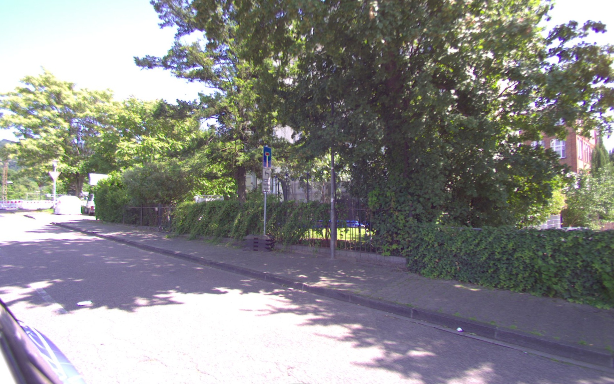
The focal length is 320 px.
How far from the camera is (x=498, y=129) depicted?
617 centimetres

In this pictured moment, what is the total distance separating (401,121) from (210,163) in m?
8.59

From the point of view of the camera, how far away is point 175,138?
104 feet

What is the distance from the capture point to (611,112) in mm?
7332

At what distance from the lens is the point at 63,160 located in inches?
1341

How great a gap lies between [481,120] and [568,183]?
15.3ft

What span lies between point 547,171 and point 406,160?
289cm

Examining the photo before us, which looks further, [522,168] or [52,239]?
[52,239]

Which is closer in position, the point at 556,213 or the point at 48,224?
the point at 556,213

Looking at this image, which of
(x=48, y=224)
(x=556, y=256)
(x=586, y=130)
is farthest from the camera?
(x=48, y=224)

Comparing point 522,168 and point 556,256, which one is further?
point 522,168

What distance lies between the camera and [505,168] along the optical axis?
6918 millimetres

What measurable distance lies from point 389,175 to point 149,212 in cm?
1268

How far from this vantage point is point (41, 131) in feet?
96.7

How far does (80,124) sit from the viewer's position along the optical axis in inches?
1314

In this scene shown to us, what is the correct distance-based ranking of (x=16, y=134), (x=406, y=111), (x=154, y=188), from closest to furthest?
(x=406, y=111) → (x=154, y=188) → (x=16, y=134)

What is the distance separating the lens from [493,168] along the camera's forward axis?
6744mm

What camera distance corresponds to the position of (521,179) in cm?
754

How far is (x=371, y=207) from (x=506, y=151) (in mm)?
3128

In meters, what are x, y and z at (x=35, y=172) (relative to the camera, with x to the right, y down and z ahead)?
(-25.16, -1.72, 30.13)

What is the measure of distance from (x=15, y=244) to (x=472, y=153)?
13.7 meters

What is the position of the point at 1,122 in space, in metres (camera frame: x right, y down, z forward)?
(-27.24, -6.06, 28.91)

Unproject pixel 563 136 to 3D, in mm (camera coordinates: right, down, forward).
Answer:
(6856, -1383, 8358)
